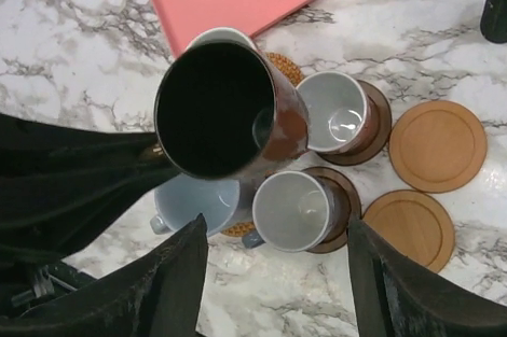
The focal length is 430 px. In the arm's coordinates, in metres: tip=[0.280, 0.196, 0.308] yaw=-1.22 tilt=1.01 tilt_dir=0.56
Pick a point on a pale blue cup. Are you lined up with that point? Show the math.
Pale blue cup: pixel (196, 202)
Going straight down, the gripper lands at: (380, 221)
Gap right in the picture ≈ -0.171 m
Gap up in the picture ≈ 0.020 m
Picture right, in the arm's axes = (cos(yaw), sin(yaw)) = (cos(-1.22), sin(-1.22)) = (0.344, -0.939)
Picture up, in the arm's axes = (-sin(yaw), cos(yaw)) = (0.939, 0.344)
Move = gap right × picture right + gap up × picture up = -0.171 × (0.344, -0.939) + 0.020 × (0.939, 0.344) = (-0.040, 0.167) m
New position = tip + move = (0.280, 0.196) + (-0.040, 0.167) = (0.240, 0.363) m
Distance to move = √((-0.040)² + 0.167²) = 0.172 m
Lined up (within 0.02 m)? 0.172 ≥ 0.02, so no
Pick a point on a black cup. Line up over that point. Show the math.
Black cup: pixel (221, 111)
Going straight down, the gripper lands at: (380, 221)
Gap right in the picture ≈ -0.064 m
Gap up in the picture ≈ 0.066 m
Picture right, in the arm's axes = (cos(yaw), sin(yaw)) = (cos(-1.22), sin(-1.22)) = (0.344, -0.939)
Picture up, in the arm's axes = (-sin(yaw), cos(yaw)) = (0.939, 0.344)
Move = gap right × picture right + gap up × picture up = -0.064 × (0.344, -0.939) + 0.066 × (0.939, 0.344) = (0.040, 0.083) m
New position = tip + move = (0.280, 0.196) + (0.040, 0.083) = (0.320, 0.279) m
Distance to move = √(0.040² + 0.083²) = 0.092 m
Lined up to begin with (within 0.02 m)? 0.092 ≥ 0.02, so no
